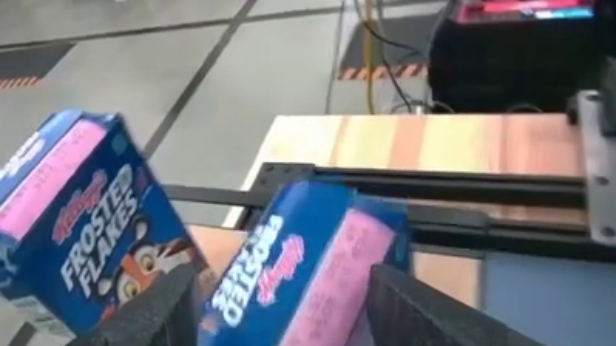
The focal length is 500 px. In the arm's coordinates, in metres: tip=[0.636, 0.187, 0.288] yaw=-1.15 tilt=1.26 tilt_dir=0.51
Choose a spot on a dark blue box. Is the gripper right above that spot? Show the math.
Dark blue box: pixel (304, 318)
Spot straight below the gripper: (287, 291)
Offset right in the picture ≈ 0.003 m
Offset up in the picture ≈ -0.007 m
Picture right, in the arm's axes = (cos(yaw), sin(yaw)) = (cos(-1.15), sin(-1.15)) = (0.408, -0.913)
Picture up, in the arm's axes = (-sin(yaw), cos(yaw)) = (0.913, 0.408)
Move = offset right · picture right + offset up · picture up = 0.003 · (0.408, -0.913) + (-0.007) · (0.913, 0.408) = (-0.005, -0.006) m
New position = tip + move = (0.636, 0.187) + (-0.005, -0.006) = (0.631, 0.181) m
Length of the move = √((-0.005)² + (-0.006)²) = 0.008 m
Lined up (within 0.02 m)? 0.008 < 0.02, so yes
